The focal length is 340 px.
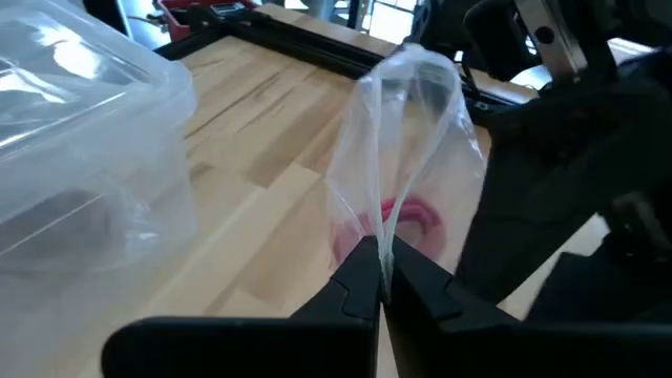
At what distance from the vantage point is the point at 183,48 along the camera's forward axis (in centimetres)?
54.0

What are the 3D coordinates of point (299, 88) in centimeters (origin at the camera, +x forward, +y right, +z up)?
(51.9, -6.0, 15.9)

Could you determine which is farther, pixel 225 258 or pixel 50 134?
pixel 225 258

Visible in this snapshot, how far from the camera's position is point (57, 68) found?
0.213 m

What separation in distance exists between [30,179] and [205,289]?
0.521ft

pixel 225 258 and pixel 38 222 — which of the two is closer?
pixel 38 222

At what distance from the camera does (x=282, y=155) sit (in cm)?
41.0

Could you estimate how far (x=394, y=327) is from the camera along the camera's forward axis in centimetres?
8.3

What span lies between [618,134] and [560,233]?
36 mm

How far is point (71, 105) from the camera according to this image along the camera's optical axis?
19.0cm

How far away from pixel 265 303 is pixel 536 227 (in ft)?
0.752

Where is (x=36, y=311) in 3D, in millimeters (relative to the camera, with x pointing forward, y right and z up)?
(255, -230, -90)

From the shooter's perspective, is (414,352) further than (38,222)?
No

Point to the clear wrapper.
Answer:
(378,223)

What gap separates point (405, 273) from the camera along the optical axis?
75 mm

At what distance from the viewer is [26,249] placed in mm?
202

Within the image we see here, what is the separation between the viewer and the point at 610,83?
0.111 meters

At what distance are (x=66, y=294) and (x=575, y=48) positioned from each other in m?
0.362
